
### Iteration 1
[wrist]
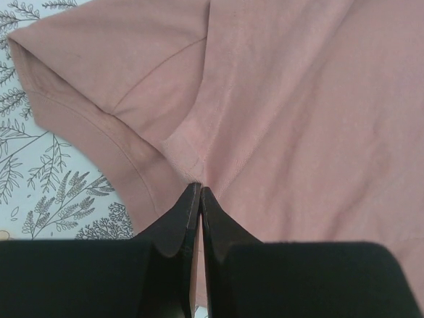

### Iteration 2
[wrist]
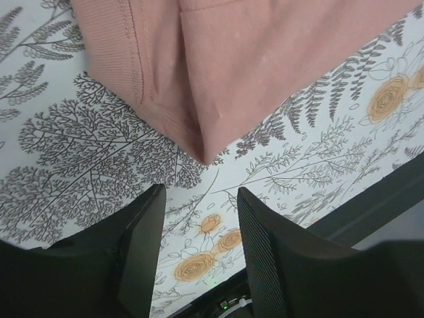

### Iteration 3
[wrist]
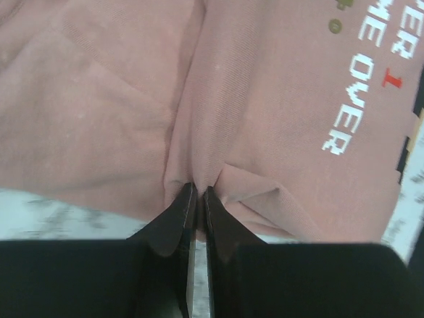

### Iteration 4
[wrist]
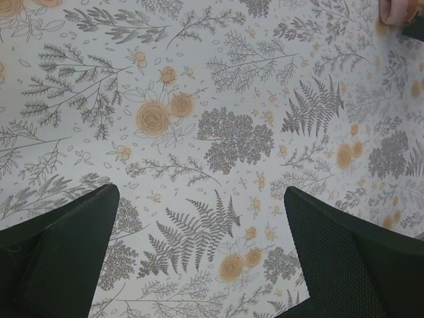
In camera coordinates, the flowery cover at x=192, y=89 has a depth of 354 mm.
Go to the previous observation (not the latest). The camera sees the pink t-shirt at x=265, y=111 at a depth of 158 mm.
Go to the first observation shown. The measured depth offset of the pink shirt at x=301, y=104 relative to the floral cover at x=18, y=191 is 34 mm.
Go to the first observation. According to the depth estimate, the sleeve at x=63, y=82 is 213 mm from the camera.
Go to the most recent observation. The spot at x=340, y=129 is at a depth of 511 mm.
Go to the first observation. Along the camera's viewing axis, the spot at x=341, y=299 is 30 mm out.
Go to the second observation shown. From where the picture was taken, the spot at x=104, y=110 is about 137 mm away.
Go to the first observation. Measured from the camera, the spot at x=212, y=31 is 224 mm away.
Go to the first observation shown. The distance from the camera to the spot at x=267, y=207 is 255 mm.
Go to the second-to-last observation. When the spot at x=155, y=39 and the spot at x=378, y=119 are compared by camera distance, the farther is the spot at x=378, y=119.
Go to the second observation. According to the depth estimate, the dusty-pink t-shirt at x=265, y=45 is 135 mm from the camera.
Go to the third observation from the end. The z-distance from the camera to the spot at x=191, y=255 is 242 mm.
